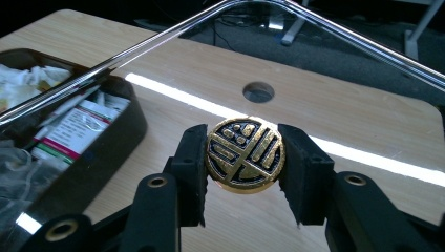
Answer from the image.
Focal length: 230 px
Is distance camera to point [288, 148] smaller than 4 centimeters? No
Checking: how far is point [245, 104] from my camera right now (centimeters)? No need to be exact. 34 centimeters
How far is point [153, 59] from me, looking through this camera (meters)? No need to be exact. 0.42 meters
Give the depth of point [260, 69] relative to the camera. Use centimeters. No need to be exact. 40 centimeters
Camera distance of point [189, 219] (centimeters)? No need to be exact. 7 centimeters
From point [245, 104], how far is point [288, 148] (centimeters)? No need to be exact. 26 centimeters
